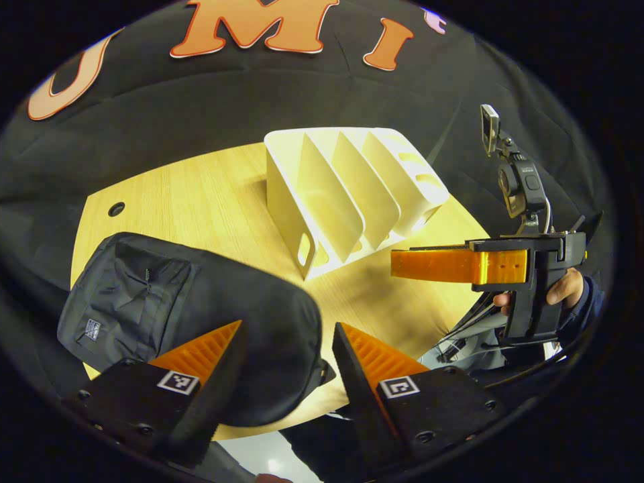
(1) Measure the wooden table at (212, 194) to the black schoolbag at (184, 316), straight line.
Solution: 35.6 cm
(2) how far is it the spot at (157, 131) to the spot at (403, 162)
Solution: 64.0 cm
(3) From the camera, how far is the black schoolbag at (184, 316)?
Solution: 27.1 cm
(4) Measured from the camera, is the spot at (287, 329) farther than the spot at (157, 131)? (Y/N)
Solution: N
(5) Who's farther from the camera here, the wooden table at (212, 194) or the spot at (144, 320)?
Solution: the wooden table at (212, 194)
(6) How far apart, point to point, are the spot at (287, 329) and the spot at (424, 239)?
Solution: 44.7 cm
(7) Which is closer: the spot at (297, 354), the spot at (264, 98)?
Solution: the spot at (297, 354)
